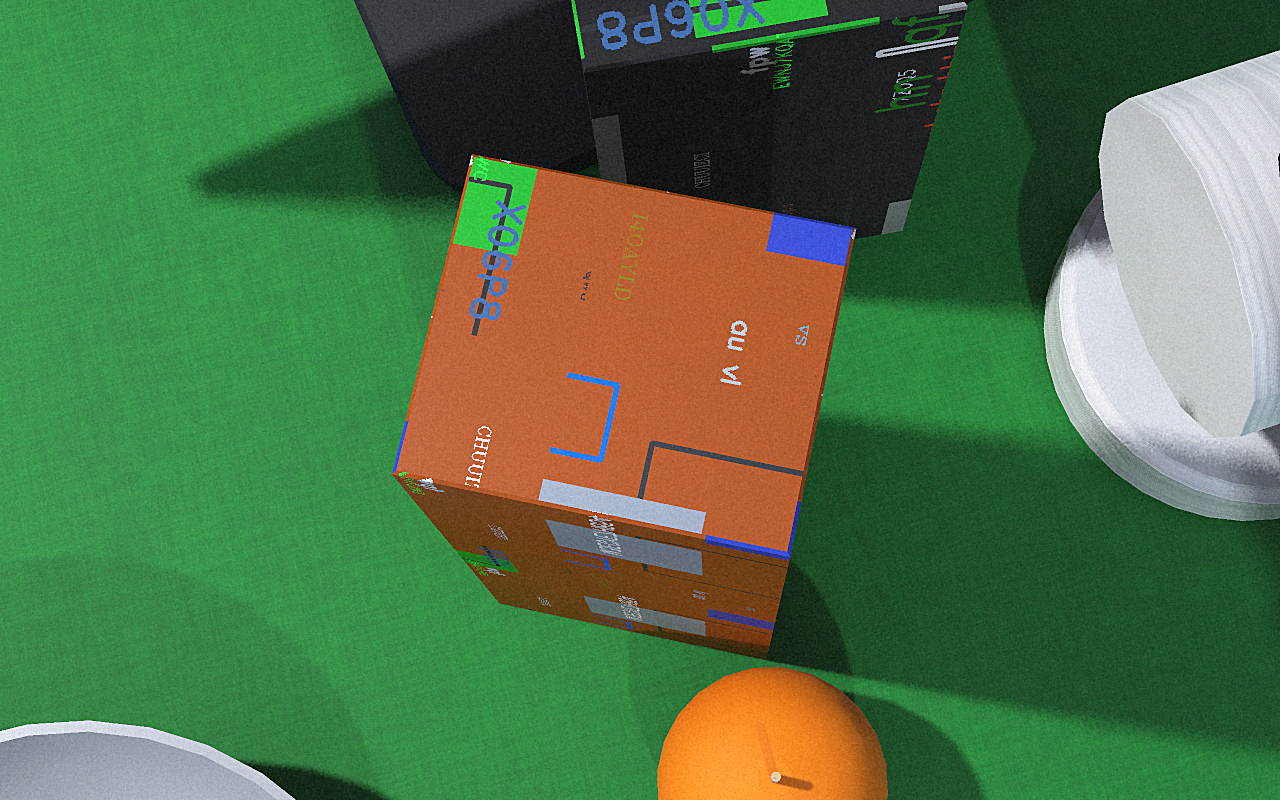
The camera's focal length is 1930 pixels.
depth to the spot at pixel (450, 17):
0.612 m
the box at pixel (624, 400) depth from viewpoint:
0.387 m
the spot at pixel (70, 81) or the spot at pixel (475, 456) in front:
the spot at pixel (475, 456)
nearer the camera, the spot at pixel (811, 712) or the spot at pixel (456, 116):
the spot at pixel (811, 712)
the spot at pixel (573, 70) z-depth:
0.606 m
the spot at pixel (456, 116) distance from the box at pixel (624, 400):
0.241 m
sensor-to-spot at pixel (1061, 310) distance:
0.560 m
